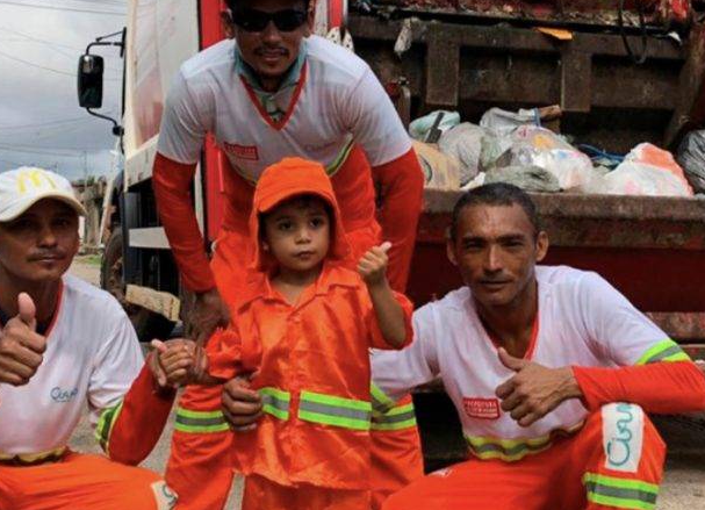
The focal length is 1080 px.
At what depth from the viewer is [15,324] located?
1.79 m

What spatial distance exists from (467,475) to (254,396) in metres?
0.52

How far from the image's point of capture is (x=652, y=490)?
1952 millimetres

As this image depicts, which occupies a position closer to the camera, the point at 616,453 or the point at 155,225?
the point at 616,453

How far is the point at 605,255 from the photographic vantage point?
3.58 meters

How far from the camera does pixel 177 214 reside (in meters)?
2.66

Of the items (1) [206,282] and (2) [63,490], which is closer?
(2) [63,490]

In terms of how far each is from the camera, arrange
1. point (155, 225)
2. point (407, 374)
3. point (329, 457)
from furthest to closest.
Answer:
point (155, 225) > point (407, 374) > point (329, 457)

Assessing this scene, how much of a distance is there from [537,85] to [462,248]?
2562 mm

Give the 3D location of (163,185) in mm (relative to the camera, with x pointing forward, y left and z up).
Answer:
(2699, 458, 168)

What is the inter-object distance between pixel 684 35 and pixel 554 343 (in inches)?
115

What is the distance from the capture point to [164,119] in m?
2.70

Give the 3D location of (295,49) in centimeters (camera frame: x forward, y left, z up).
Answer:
(248, 13, 46)

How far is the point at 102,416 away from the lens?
2205mm

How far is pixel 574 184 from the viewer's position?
372cm

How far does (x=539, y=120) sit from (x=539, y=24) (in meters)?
0.56

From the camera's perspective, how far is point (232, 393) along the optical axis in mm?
1944

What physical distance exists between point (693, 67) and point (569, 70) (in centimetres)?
53

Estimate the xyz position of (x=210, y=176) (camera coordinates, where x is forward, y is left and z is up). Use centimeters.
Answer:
(407, 52, 29)

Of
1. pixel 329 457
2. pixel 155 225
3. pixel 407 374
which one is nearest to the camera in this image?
pixel 329 457

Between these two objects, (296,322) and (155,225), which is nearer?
(296,322)

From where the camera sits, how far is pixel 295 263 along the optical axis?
2.03m

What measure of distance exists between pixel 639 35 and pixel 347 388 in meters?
3.24
